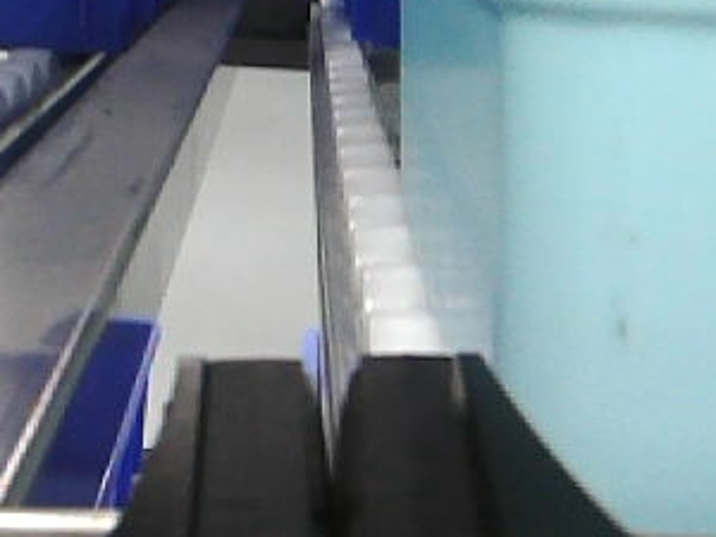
Prompt: Estimate the distance that separates pixel x=647, y=91 and pixel x=25, y=476. [cm] Leave out the unit.
Response: 11.9

Prompt: is pixel x=647, y=91 closer than 8.8 cm to the camera
Response: nope

Prompt: Which is closest to the camera between pixel x=593, y=483 and pixel x=25, y=476?
Response: pixel x=25, y=476

Prompt: Given 31 cm, is pixel x=626, y=199 nearer the camera than that?
Response: yep

